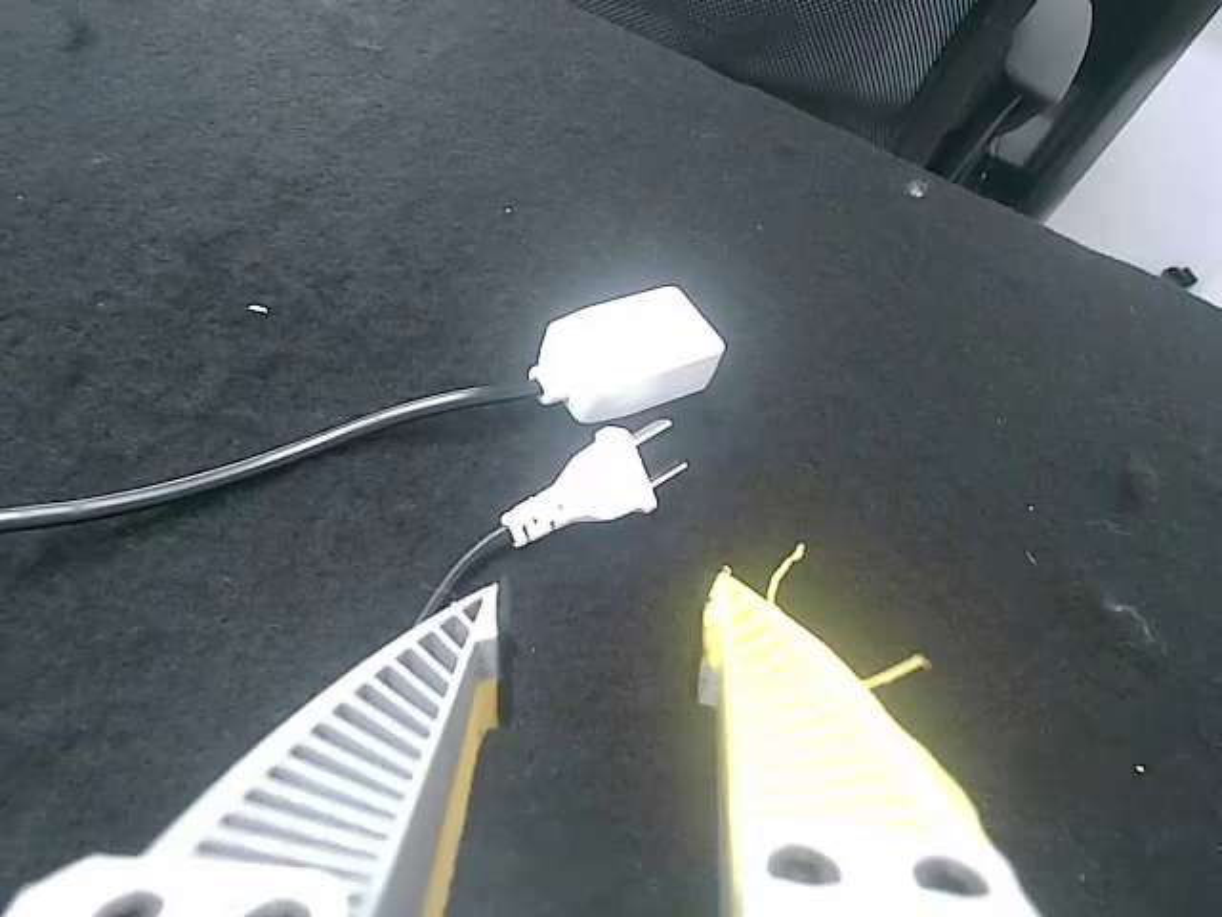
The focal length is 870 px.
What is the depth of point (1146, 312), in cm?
35.4
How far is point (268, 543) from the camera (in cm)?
19.6
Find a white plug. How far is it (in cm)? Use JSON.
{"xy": [631, 354], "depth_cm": 23.7}
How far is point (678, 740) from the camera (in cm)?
19.7
